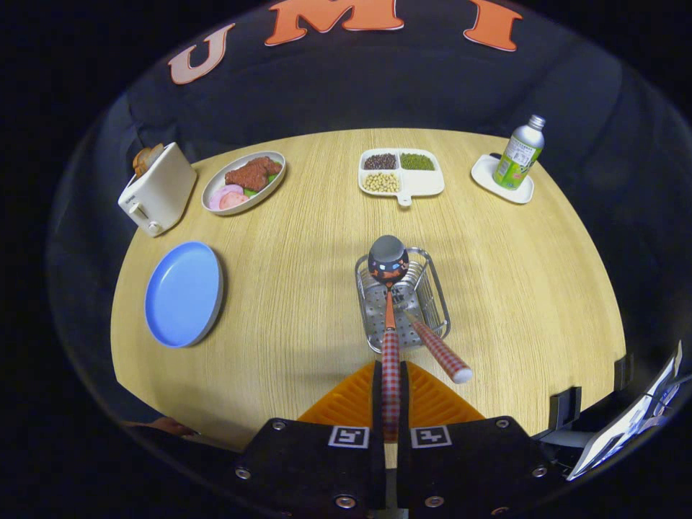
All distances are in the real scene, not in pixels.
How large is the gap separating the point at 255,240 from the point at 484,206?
1.298 feet

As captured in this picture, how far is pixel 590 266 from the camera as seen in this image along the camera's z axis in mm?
252

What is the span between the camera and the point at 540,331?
0.756 feet

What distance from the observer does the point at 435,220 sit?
345mm

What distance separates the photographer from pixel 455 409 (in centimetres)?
7.5

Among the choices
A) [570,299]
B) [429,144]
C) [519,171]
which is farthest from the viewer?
[429,144]

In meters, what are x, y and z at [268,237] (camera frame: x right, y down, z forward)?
(-0.131, -0.042, 0.381)

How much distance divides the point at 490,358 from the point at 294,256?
321 mm

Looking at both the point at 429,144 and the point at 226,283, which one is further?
the point at 429,144

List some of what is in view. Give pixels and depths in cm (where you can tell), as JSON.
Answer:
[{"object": "blue plate", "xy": [182, 292]}, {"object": "fork", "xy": [437, 350]}, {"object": "worktop", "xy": [537, 288], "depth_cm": 26.1}, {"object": "wire cutlery holder", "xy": [404, 299]}]

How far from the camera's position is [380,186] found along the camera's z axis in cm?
38.5

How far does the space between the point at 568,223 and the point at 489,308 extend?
0.951 feet

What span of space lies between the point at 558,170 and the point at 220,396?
1124 mm

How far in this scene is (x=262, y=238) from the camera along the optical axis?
15.04 inches

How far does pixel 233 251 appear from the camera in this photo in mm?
381

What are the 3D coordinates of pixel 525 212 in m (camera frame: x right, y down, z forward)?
(0.317, -0.105, 0.329)

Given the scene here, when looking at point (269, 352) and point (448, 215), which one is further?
point (448, 215)

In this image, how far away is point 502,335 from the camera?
244 mm
